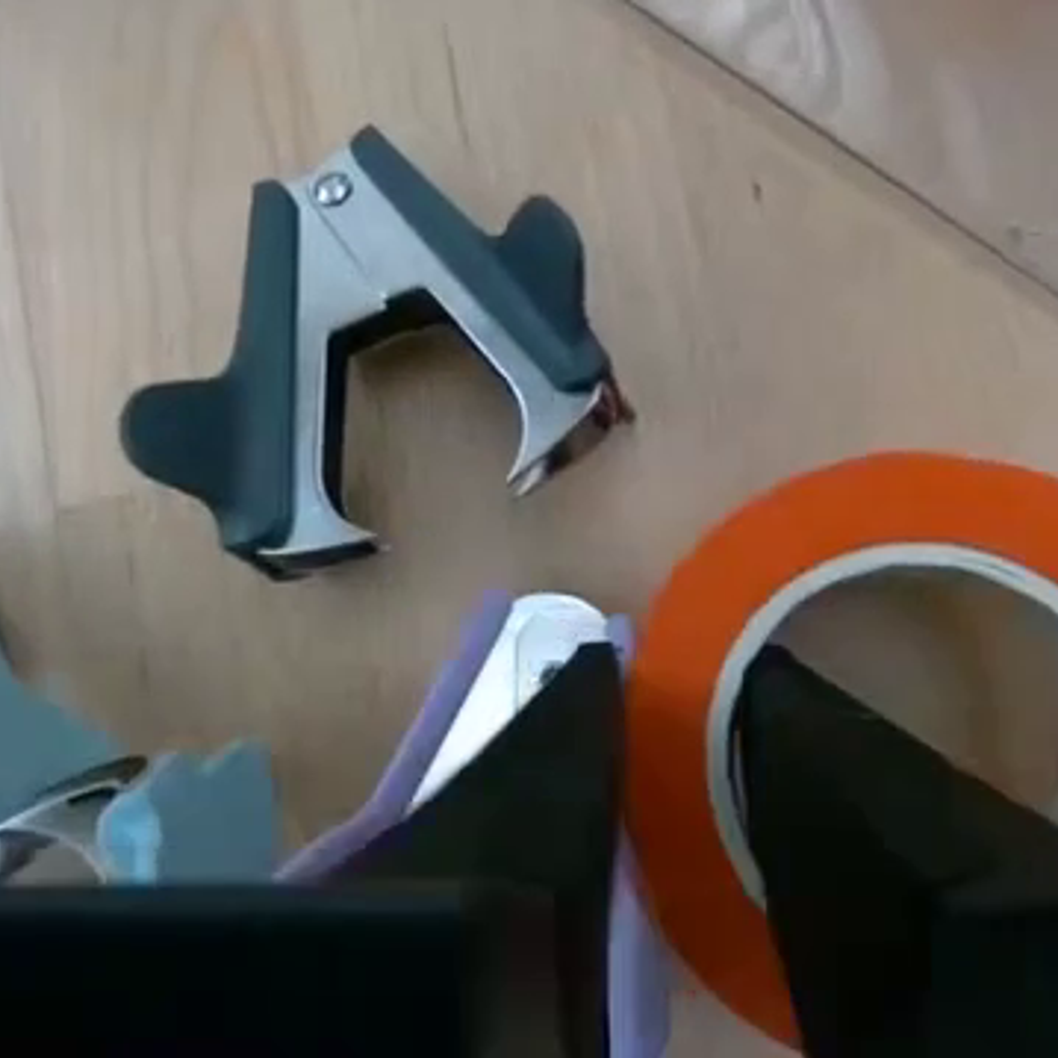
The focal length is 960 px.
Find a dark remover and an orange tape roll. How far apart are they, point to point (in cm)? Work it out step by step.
Dark remover: at (366, 337), depth: about 11.6 cm
Orange tape roll: at (959, 723), depth: about 12.1 cm
Difference in the image plane: about 8.8 cm
Depth difference = 12.1 - 11.6 = 0.5 cm
Total distance = sqrt(difference in the image plane^2 + depth difference^2) = sqrt(8.8^2 + 0.5^2) = 8.8 cm
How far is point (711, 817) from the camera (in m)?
0.097
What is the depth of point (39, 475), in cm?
13.0
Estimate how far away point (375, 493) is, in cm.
13.0
